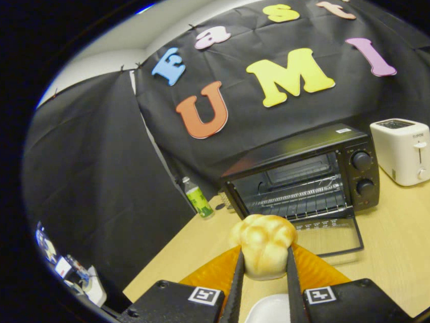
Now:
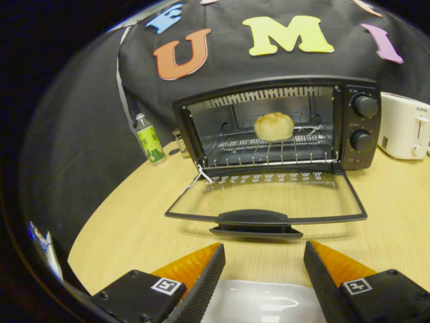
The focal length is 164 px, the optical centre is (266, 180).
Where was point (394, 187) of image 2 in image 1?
[400, 215]
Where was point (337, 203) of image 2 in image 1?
[351, 238]
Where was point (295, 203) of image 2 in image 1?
[320, 243]
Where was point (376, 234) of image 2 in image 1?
[379, 256]
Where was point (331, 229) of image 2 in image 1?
[344, 257]
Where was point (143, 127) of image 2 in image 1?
[190, 188]
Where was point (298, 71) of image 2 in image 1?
[311, 115]
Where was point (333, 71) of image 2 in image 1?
[341, 108]
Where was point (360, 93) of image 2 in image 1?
[356, 151]
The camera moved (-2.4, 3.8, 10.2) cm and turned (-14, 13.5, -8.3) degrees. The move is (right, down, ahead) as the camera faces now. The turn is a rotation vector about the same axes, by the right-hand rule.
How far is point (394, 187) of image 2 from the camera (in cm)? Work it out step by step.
Match in image 1: (400, 215)
Lens distortion: too large to triangulate
Depth by eye: about 23.5 cm
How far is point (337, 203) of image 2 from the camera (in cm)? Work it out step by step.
Match in image 1: (351, 238)
Lens distortion: too large to triangulate
Depth by eye: about 23.0 cm
